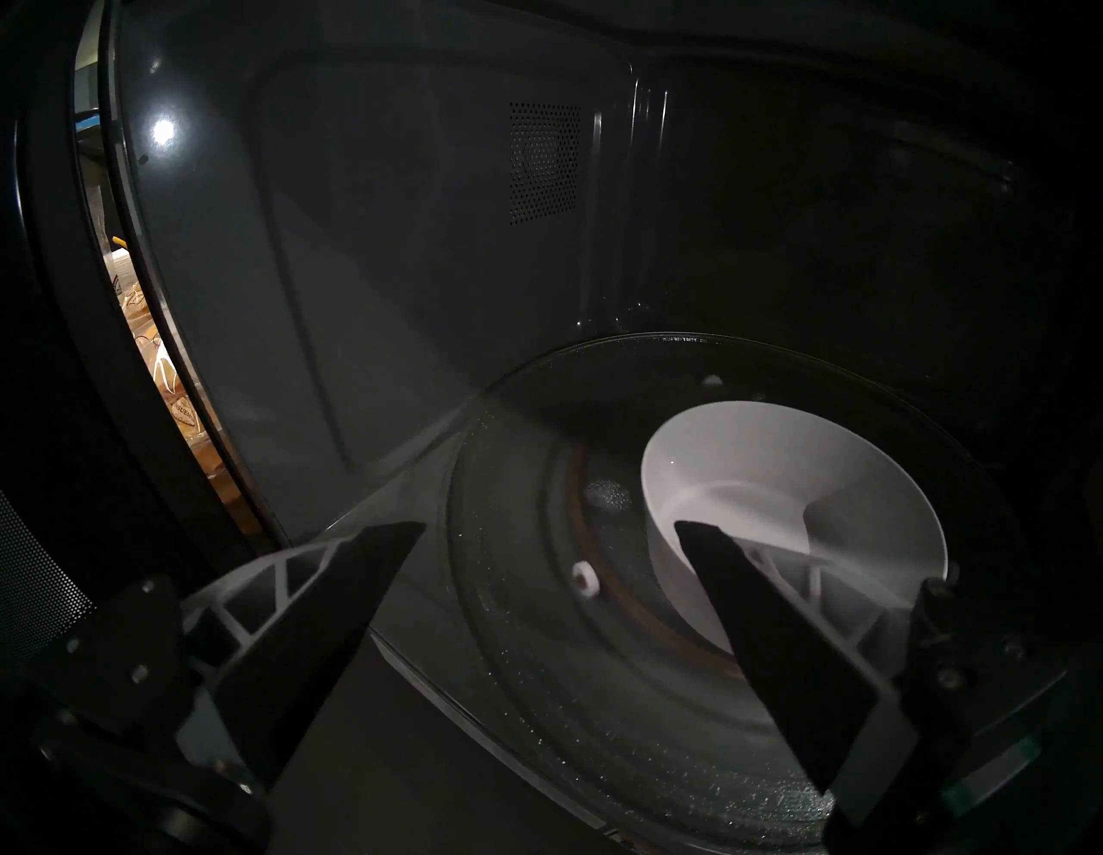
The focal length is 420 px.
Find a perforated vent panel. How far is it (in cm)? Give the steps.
Position in the image: (545, 162)
Endpoints: (544, 104), (544, 216)
Size in pixels = 216 - 104 = 112 px
True size ≈ 6.4 cm
Depth = focal length * true size / size in pixels = 420 * 6.4 / 112 = 24.0 cm
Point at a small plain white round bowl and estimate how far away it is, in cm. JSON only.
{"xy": [794, 477], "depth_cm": 19.6}
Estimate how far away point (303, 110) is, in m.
0.12
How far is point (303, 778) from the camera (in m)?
0.15
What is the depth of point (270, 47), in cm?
10.2
